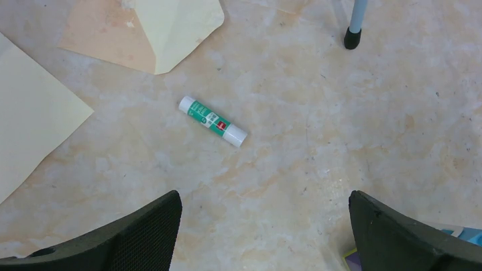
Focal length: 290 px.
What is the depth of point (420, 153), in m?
0.368
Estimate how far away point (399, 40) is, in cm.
38.3
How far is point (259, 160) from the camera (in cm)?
34.2
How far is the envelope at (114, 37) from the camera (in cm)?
33.4
